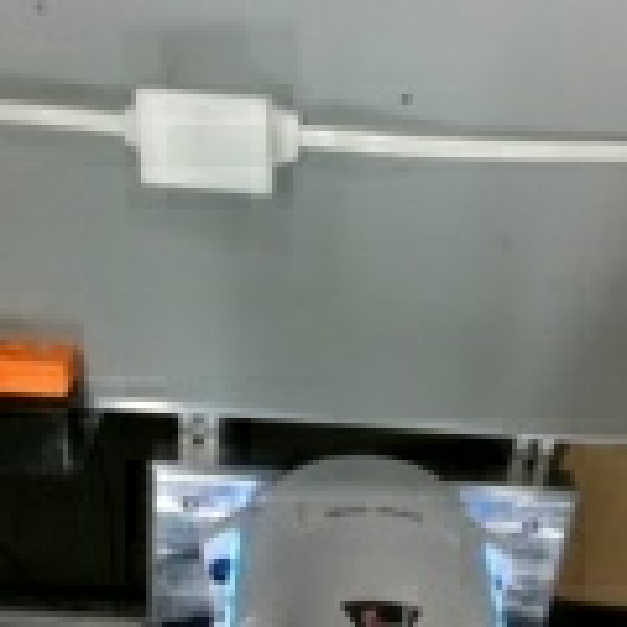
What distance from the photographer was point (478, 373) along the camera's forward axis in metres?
0.316

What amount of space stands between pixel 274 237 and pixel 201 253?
28 millimetres

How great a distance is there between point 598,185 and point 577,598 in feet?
3.180

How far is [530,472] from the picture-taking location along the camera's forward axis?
1.587 feet

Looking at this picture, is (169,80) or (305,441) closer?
(169,80)

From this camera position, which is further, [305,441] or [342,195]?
[305,441]

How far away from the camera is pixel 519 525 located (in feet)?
1.580

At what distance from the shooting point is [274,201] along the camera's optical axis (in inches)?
11.32

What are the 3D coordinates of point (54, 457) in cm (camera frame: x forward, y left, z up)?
(31.6, 11.2, -4.7)

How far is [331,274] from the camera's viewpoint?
29.9 centimetres

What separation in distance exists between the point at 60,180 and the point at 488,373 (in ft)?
0.580

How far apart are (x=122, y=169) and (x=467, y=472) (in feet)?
0.931

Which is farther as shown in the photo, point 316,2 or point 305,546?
point 305,546

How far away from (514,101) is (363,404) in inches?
5.09

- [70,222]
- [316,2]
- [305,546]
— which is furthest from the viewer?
[305,546]

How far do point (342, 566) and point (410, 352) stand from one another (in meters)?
0.132

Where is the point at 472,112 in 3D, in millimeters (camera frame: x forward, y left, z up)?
(274, -46, 78)

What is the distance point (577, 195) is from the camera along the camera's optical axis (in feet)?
0.940

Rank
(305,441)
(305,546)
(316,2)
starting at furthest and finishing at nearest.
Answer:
(305,441) → (305,546) → (316,2)

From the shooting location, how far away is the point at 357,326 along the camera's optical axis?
0.308m

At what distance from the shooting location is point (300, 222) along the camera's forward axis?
291 millimetres

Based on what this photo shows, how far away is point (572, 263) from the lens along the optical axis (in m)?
0.297

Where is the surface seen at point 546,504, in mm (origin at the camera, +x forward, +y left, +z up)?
(476, -124, -99)
